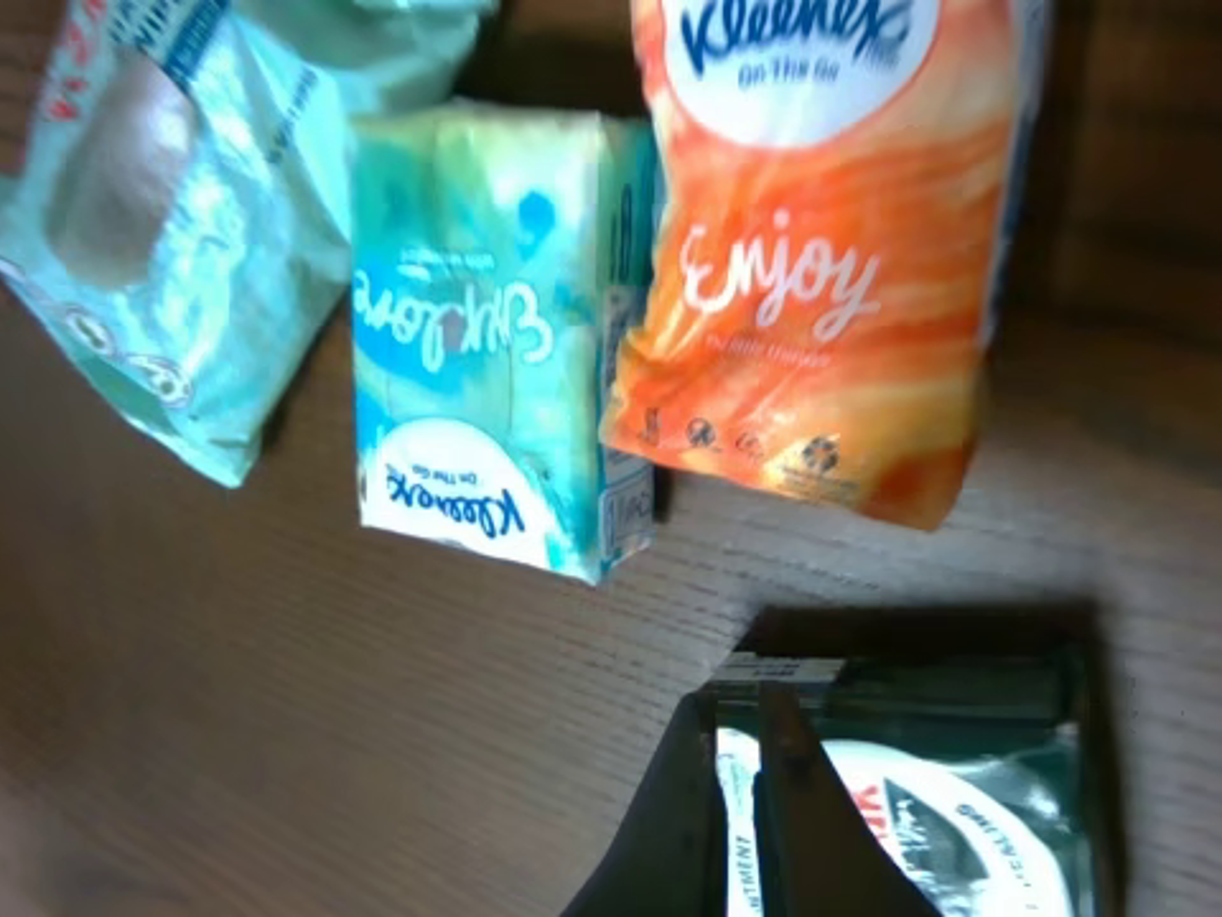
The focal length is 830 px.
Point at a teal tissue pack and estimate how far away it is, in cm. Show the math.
Pixel: (500, 192)
Edges: (498, 557), (505, 109)
Size in the image = sqrt((505 - 498)**2 + (557 - 109)**2) = 448 px
Physical size ~ 7.2 cm
Depth = focal length * physical size / size in the image = 830 * 7.2 / 448 = 13.3 cm
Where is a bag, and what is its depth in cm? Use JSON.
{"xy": [838, 105], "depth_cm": 10.1}
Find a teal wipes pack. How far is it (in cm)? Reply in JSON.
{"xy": [161, 238], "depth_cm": 15.2}
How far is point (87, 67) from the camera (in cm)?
14.6
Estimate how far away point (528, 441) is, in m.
0.131
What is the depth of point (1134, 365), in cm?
12.0
